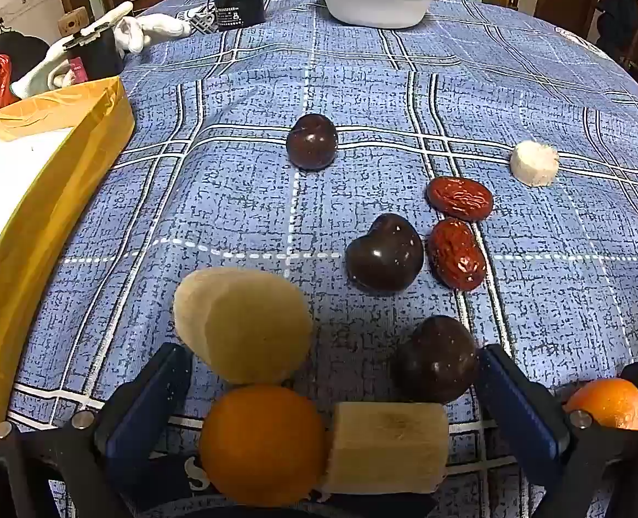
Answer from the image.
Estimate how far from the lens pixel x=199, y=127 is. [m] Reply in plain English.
Its depth is about 0.190 m.
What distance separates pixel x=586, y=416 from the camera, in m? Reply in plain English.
About 0.058 m.
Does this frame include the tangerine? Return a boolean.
True
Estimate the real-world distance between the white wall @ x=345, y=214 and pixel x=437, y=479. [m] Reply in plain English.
I don't see a white wall.
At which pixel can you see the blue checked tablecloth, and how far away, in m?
x=362, y=88, 0.197 m
